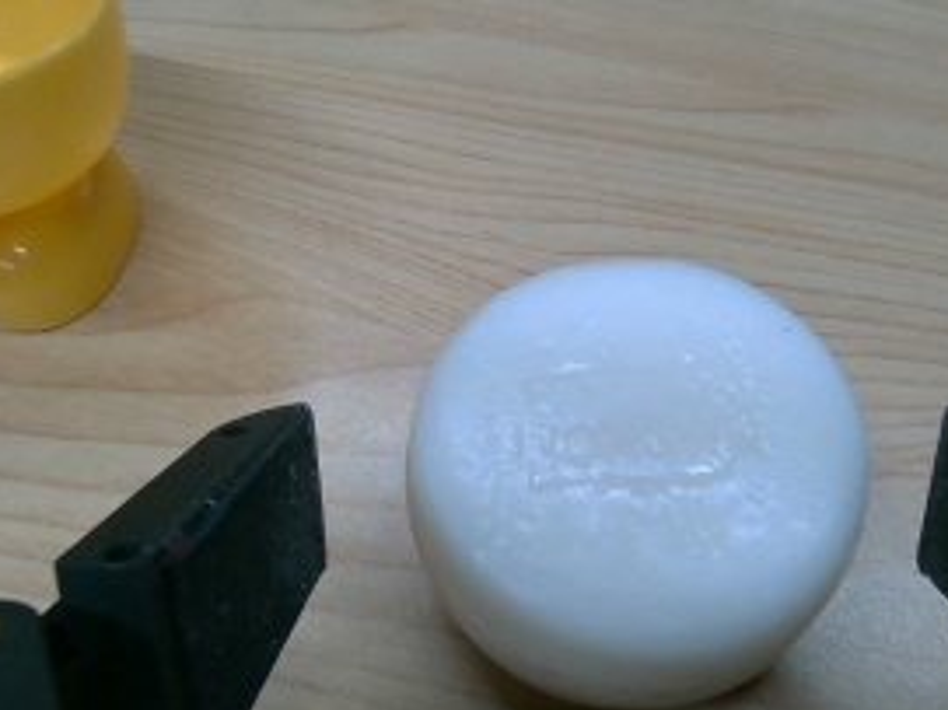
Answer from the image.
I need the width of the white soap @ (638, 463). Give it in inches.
Approximately 2.4 inches
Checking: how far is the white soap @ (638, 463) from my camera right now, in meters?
Approximately 0.099 meters
